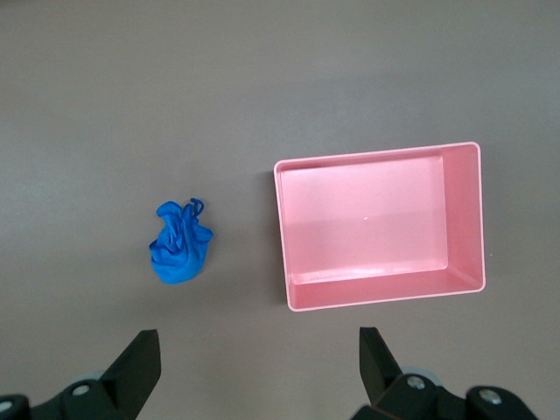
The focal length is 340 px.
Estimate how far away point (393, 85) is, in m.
0.60
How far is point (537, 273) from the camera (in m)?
0.64
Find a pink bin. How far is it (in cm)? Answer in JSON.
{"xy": [380, 227], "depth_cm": 62.4}
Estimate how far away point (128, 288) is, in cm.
63.5
